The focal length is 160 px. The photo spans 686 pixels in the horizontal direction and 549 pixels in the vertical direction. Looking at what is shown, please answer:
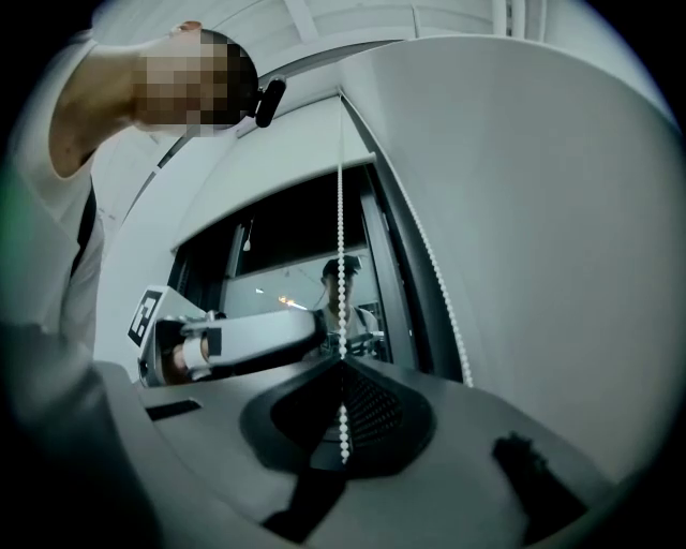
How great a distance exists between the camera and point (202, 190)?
0.552m

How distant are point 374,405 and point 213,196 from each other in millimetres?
719

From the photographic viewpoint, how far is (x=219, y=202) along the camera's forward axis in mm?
426

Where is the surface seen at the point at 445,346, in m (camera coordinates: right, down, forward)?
(0.126, 0.091, 0.172)

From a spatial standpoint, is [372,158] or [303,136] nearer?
[372,158]

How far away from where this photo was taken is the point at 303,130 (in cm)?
50.2

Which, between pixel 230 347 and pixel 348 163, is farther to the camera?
pixel 348 163

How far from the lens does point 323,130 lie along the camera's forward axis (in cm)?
45.5

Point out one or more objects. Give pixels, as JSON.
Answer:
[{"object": "chain", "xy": [341, 213]}]

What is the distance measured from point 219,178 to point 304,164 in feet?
1.582

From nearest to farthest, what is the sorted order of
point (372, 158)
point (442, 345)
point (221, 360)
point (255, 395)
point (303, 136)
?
point (255, 395) → point (221, 360) → point (442, 345) → point (372, 158) → point (303, 136)

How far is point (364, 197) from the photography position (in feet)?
1.111

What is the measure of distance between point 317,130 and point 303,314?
0.656 m

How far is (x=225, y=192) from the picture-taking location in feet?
1.447

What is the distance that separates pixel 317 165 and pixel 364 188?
5.04 inches

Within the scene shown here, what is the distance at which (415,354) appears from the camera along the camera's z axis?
0.209m

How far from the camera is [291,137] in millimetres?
497

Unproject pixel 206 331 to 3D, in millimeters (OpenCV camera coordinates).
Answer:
(-96, 41, 90)
